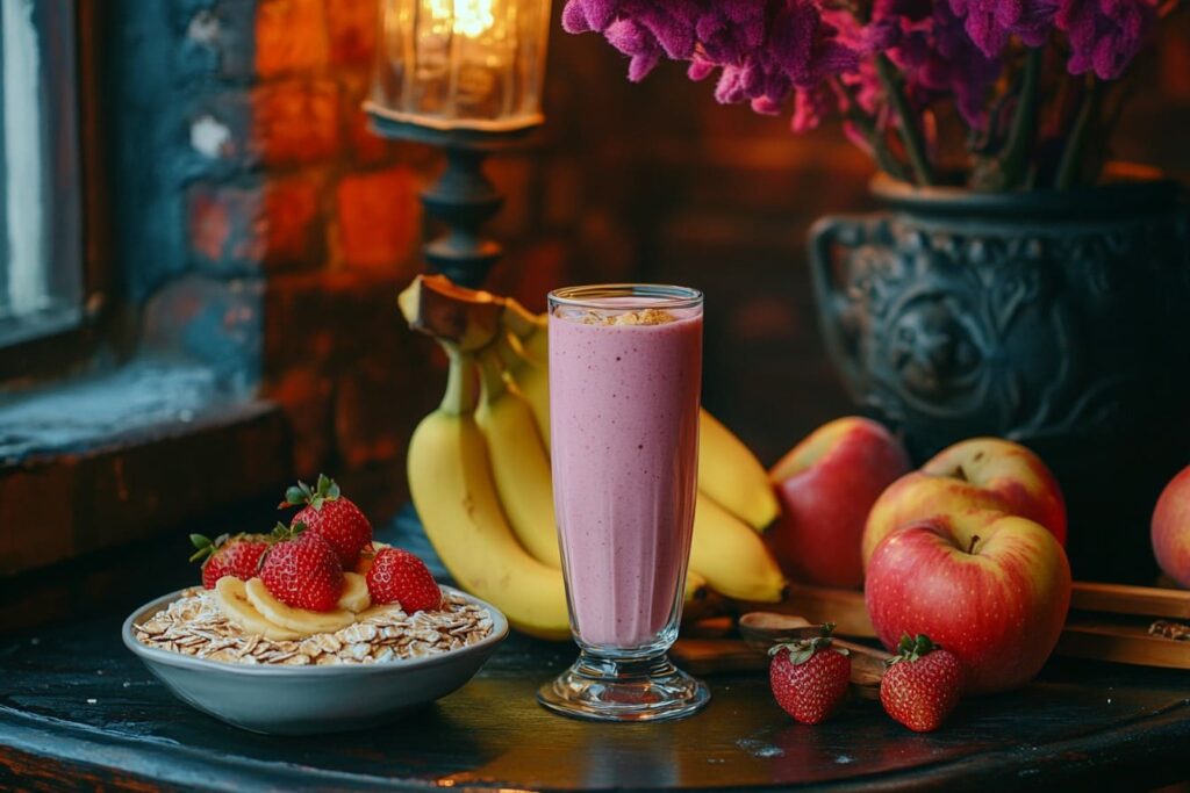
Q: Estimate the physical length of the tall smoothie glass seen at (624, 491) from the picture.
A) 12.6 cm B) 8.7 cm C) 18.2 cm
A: C
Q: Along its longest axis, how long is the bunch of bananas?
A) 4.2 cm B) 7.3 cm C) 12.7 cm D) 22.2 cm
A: D
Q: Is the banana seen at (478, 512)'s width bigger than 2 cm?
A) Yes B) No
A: A
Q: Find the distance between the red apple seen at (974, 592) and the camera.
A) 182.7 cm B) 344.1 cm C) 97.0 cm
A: C
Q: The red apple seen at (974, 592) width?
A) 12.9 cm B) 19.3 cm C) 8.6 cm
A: C
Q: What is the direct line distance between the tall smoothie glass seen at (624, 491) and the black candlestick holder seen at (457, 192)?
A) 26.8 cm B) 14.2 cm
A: A
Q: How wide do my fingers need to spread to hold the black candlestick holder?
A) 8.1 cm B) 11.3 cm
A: A
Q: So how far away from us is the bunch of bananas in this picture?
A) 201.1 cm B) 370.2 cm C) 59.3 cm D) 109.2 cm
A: D
